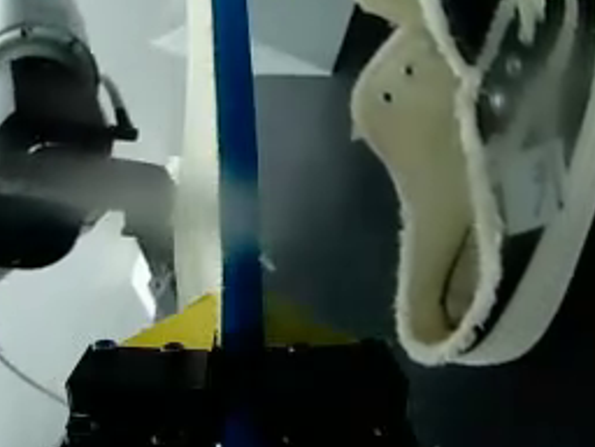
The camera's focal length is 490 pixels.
I need to know which of the shoe at (517,129) and the point at (496,415) is farther from the camera.
The point at (496,415)
I need to know which of the point at (45,157) and the point at (275,257) is farther from the camera.
The point at (275,257)
For this image, determine the depth of the point at (517,436).
Approximately 21.4 cm
Quick check: how far is the shoe at (517,129) from the point at (445,159)?
Approximately 6.6 cm
How far is the point at (454,145) from where the picture was taken?
Approximately 24.1 cm
How much distance separates the camera from the point at (80,210)?
Approximately 22.7 cm
Tell me how far into the scene the point at (445,159) sits, measured from the camera.
Approximately 24.1 cm
